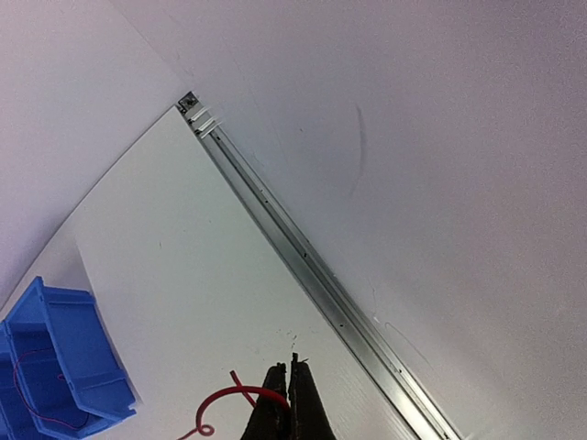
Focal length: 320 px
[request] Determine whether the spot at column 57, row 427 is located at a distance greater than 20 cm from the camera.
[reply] Yes
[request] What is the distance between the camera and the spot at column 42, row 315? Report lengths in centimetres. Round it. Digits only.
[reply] 43
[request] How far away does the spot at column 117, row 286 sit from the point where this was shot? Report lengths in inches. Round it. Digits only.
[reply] 18
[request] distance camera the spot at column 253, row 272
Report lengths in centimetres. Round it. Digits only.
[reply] 39
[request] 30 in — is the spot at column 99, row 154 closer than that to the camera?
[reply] Yes
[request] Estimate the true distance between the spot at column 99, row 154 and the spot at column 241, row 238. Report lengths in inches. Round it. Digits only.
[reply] 12
